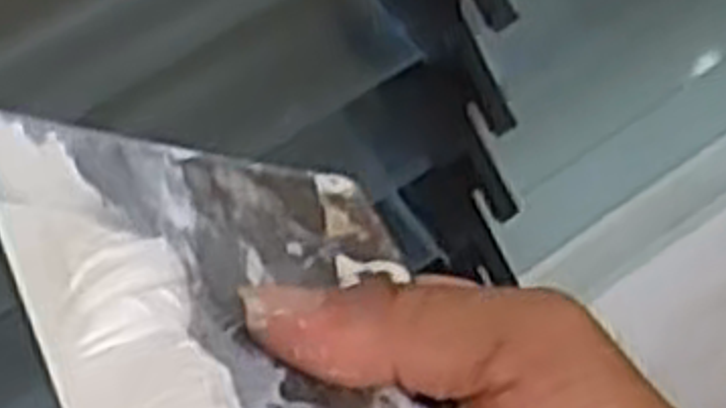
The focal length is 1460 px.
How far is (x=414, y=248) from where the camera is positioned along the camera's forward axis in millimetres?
866

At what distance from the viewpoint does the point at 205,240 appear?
0.33 meters

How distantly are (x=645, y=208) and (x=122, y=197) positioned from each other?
2.712ft

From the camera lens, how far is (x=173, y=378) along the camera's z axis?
0.25 metres

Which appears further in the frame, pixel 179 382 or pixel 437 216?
pixel 437 216

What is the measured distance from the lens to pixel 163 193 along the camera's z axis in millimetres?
336

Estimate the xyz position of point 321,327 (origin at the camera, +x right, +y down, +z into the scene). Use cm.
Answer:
(-0.8, 2.5, 29.5)

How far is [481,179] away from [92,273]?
624 millimetres

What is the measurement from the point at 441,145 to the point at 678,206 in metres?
0.34

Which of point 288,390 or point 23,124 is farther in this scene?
point 23,124

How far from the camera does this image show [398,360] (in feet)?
0.97

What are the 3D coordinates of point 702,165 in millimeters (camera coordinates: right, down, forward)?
(266, -30, 1126)

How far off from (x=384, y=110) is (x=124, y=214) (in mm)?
545

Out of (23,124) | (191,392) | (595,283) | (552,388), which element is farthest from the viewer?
(595,283)

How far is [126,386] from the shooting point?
0.25m

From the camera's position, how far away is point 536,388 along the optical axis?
0.950 ft

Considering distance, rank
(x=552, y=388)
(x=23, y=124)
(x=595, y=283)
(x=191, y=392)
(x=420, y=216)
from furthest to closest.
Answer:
(x=595, y=283), (x=420, y=216), (x=23, y=124), (x=552, y=388), (x=191, y=392)

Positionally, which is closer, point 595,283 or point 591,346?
point 591,346

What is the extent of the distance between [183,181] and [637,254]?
0.83 metres

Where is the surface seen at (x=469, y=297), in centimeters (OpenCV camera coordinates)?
(2.2, 1.9, 29.5)

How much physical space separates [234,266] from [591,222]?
2.470ft

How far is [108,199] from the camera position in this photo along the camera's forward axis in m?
0.33

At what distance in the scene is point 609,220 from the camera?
1.08 metres
